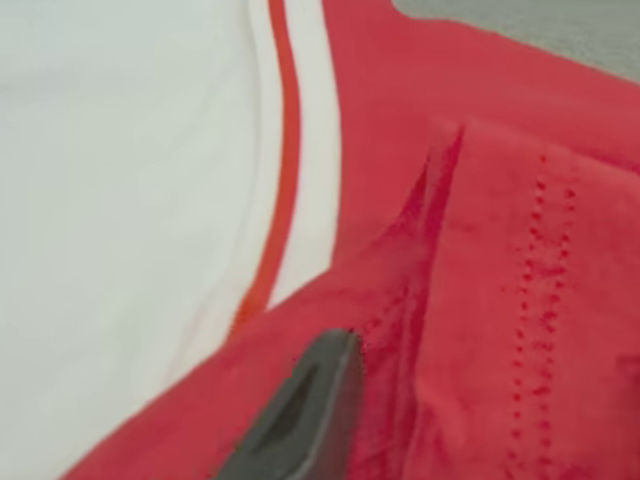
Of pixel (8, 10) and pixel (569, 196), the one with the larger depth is pixel (8, 10).
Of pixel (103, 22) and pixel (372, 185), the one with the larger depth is pixel (103, 22).
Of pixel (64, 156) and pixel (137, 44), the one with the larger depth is pixel (137, 44).
